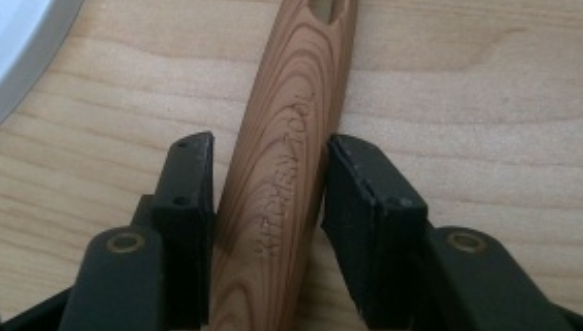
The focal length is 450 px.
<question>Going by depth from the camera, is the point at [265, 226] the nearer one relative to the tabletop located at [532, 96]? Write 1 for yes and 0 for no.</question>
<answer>1</answer>
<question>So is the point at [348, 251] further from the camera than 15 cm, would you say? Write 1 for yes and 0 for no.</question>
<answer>0</answer>
